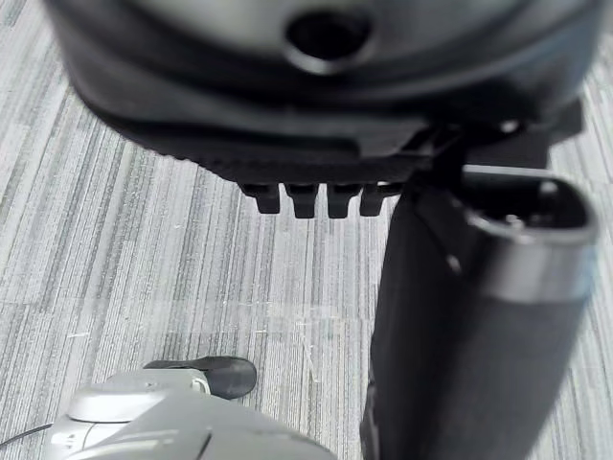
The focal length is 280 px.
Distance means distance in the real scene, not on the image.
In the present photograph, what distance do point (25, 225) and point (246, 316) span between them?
1.532ft

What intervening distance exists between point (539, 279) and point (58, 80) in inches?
37.35

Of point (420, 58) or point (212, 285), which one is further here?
point (212, 285)

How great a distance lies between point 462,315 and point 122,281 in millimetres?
665

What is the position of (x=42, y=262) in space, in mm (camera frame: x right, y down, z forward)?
(-532, 29, 542)

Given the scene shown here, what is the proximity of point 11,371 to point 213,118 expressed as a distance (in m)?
0.74

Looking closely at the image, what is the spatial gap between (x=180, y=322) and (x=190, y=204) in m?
0.25

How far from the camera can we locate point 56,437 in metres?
0.22

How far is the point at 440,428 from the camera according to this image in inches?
1.93

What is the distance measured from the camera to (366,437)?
6.6cm

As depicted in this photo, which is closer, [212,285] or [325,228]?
[212,285]

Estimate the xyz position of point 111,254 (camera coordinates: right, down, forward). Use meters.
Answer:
(-0.416, 0.016, 0.570)

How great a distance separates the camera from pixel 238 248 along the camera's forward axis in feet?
2.04

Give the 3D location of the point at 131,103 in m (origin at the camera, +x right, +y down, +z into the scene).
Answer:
(-0.028, -0.022, 0.043)

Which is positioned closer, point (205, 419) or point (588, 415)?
point (205, 419)

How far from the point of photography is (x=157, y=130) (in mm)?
46

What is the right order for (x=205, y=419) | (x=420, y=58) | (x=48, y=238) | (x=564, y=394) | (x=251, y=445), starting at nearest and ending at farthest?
(x=420, y=58) < (x=251, y=445) < (x=205, y=419) < (x=48, y=238) < (x=564, y=394)

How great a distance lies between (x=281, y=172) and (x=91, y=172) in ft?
2.40

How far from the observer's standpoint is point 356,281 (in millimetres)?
660

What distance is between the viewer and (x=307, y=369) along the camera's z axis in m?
0.59

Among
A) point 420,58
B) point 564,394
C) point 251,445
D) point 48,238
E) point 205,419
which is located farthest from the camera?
point 564,394

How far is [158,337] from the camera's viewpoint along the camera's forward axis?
0.55m

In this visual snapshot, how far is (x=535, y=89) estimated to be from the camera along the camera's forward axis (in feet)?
0.13
